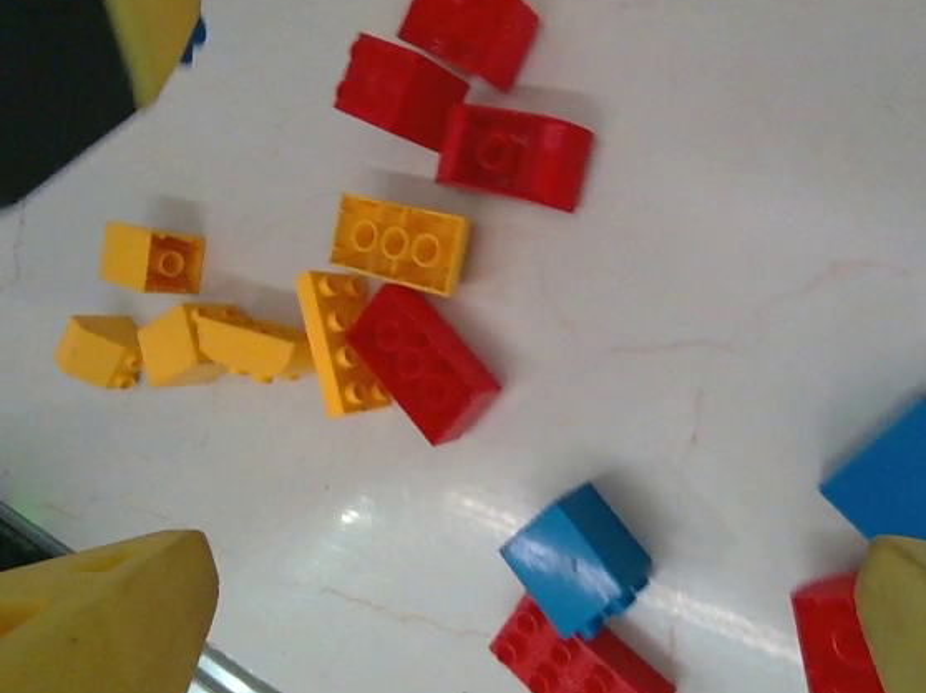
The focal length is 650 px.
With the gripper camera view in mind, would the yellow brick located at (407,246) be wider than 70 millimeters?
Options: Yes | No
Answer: No
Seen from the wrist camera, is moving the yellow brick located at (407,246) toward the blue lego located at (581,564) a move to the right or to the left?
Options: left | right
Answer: right
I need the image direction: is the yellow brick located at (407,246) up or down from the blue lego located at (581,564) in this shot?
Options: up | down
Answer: up
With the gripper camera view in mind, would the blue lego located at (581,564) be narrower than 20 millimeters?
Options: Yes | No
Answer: No
